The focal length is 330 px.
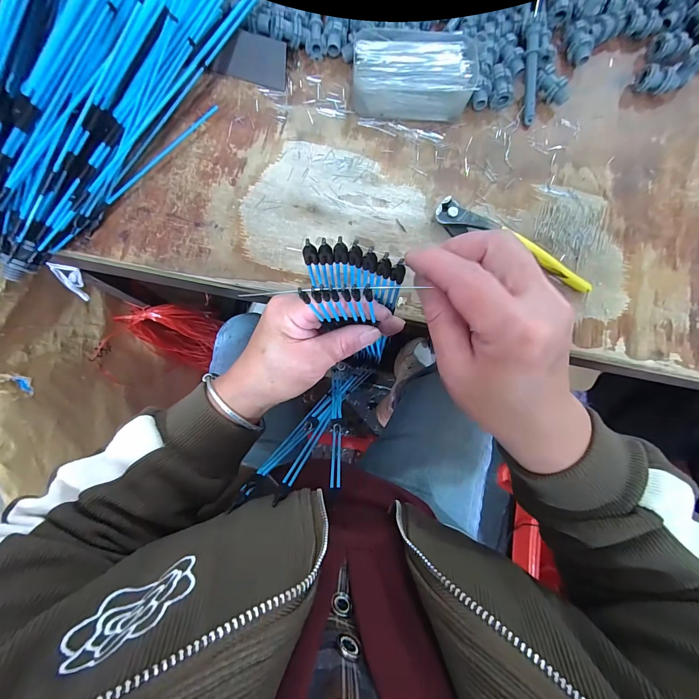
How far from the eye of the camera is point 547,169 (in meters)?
0.359

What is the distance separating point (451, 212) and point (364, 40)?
0.615 feet

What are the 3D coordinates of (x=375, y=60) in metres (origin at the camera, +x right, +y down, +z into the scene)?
(0.026, -0.280, 0.322)

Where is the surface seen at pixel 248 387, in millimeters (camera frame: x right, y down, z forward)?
(-71, 27, 234)

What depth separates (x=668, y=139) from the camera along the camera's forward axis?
37.8cm

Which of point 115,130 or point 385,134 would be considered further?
point 385,134

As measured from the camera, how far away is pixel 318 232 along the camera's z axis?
32.6 centimetres

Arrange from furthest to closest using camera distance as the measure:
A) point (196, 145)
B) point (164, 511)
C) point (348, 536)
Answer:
point (196, 145) > point (164, 511) > point (348, 536)

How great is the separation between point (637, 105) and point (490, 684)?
1.834 ft

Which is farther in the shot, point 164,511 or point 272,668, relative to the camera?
point 164,511

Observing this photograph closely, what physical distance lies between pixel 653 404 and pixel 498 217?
55.1 cm

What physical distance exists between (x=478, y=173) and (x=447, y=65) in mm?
105

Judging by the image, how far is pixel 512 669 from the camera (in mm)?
126

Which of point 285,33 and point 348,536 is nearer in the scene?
point 348,536

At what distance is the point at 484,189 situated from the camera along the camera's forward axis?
13.73 inches

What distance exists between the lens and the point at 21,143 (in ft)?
0.837

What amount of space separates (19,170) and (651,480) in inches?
19.13

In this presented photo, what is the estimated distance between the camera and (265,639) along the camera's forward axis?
119 millimetres

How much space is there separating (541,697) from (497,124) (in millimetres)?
454

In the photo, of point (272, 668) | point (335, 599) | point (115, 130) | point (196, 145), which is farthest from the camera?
point (196, 145)

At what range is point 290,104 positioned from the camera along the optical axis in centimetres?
34.7

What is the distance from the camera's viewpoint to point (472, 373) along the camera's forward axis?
17.0cm

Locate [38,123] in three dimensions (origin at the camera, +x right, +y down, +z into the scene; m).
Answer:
(-0.239, -0.173, 0.255)
